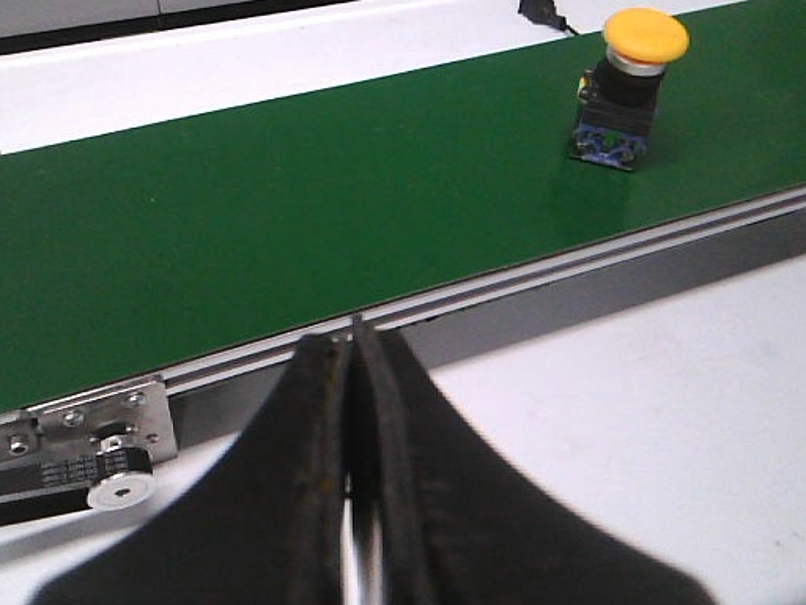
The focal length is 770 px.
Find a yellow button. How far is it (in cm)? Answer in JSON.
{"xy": [644, 35], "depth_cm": 35.8}
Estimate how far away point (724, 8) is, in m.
0.503
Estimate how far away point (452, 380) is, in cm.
39.4
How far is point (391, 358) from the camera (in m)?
0.108
